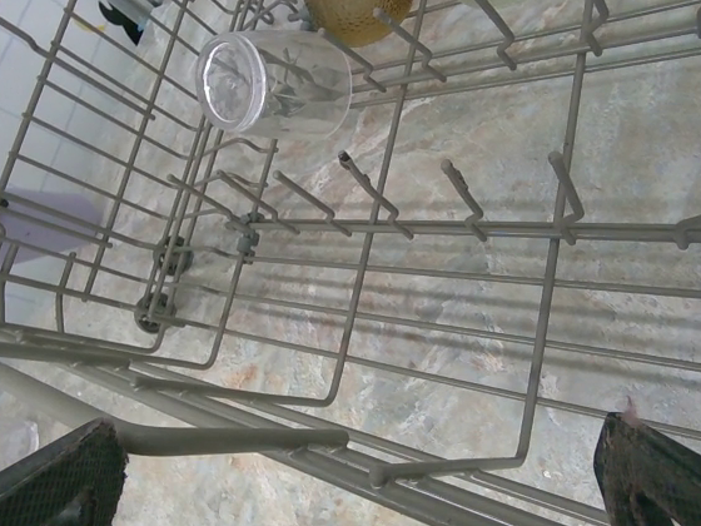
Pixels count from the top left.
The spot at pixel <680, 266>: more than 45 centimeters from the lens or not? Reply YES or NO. NO
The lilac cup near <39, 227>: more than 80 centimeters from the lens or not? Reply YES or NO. NO
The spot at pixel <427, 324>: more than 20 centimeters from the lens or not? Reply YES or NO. YES
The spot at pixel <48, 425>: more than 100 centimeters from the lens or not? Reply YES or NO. NO
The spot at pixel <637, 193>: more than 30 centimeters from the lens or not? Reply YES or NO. NO
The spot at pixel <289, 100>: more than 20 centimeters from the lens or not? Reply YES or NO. YES
